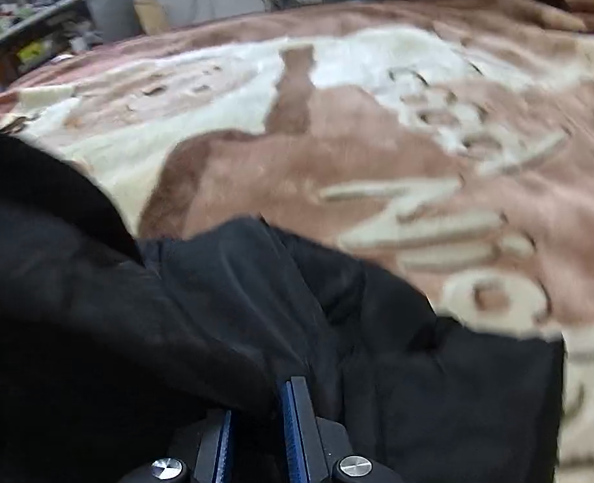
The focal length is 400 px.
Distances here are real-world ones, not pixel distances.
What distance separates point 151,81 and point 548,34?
809 millimetres

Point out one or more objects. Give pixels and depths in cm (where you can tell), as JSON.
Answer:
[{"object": "cluttered shelf", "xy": [43, 15], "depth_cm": 129.3}, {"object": "garment", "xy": [31, 276]}, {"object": "bed blanket", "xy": [486, 165], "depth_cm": 38.0}]

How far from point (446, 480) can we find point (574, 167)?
38.0 centimetres

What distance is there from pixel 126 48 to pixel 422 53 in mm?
805

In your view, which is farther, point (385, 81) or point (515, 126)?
point (385, 81)

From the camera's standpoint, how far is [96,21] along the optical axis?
1333 millimetres

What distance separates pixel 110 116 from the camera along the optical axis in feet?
2.120

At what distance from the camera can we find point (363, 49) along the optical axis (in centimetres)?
66.6

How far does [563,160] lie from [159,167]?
470mm

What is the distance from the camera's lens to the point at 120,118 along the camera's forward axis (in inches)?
24.63

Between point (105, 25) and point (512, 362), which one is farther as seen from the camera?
point (105, 25)

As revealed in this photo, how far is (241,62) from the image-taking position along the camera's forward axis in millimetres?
716

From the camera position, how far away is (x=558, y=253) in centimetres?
28.2

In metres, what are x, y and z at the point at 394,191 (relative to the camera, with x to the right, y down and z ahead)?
(0.091, -0.047, 0.368)

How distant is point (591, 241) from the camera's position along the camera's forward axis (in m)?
0.282

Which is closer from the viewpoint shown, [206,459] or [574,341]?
[206,459]

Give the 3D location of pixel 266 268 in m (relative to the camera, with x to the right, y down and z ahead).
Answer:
(-0.016, 0.014, 0.212)

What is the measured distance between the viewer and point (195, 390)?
0.095 meters
